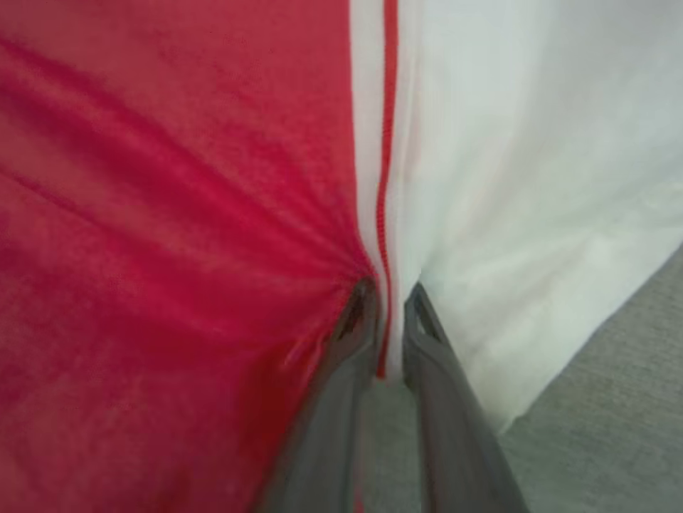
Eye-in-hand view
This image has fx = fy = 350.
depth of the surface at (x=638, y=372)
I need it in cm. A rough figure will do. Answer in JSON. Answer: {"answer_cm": 8}
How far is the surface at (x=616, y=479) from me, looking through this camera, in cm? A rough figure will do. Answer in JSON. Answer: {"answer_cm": 8}
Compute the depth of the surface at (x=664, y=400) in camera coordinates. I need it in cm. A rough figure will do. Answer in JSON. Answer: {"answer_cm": 8}
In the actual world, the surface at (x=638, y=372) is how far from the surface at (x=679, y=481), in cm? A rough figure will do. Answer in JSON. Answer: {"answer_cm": 3}
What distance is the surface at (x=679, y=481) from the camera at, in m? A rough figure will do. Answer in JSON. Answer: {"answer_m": 0.08}
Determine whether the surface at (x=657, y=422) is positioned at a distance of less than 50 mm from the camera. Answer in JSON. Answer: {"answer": false}
